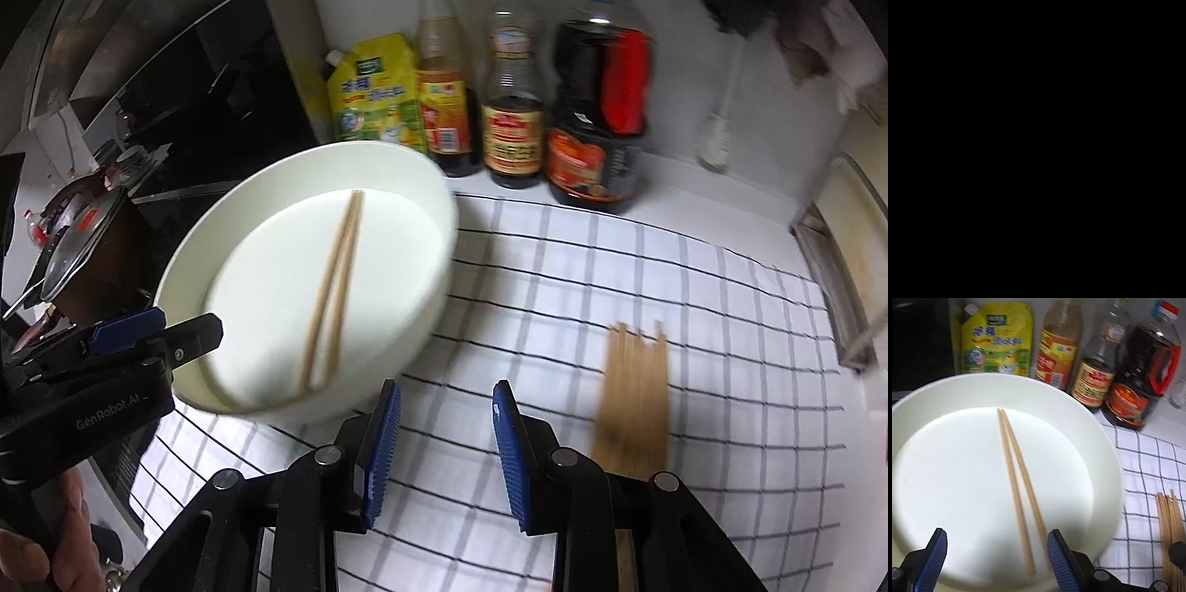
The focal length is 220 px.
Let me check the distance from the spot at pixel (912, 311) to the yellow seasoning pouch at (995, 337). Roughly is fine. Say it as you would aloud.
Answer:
One hundred fifty-four millimetres
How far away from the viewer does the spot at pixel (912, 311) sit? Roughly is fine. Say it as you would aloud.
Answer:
Two hundred forty-four millimetres
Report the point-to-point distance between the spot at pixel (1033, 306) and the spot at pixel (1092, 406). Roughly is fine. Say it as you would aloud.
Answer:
Two hundred eleven millimetres
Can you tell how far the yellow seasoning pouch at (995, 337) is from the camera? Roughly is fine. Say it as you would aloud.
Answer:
Three hundred fifty-two millimetres
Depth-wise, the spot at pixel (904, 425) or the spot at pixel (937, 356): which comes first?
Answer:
The spot at pixel (904, 425)
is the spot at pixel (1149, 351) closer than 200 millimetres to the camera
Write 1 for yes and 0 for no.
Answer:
0
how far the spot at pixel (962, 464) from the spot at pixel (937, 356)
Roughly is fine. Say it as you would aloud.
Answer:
Two hundred millimetres
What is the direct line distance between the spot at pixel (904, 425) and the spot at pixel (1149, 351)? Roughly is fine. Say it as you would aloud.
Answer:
Three hundred eighty-two millimetres
